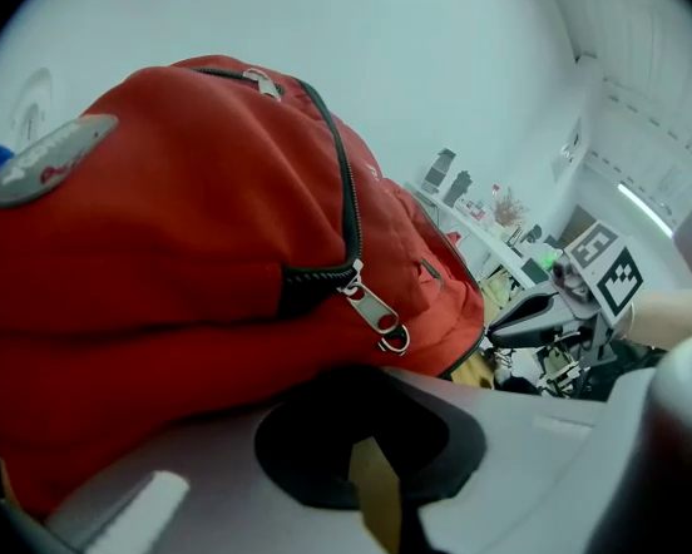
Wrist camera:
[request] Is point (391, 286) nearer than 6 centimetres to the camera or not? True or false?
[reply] false
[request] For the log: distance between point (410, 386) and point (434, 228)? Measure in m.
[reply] approximately 0.318 metres
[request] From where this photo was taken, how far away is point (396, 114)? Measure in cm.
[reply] approximately 69.3 centimetres
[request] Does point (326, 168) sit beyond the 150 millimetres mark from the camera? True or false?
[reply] false
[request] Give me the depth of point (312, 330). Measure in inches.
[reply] approximately 3.3 inches
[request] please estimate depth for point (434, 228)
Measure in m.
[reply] approximately 0.323 metres
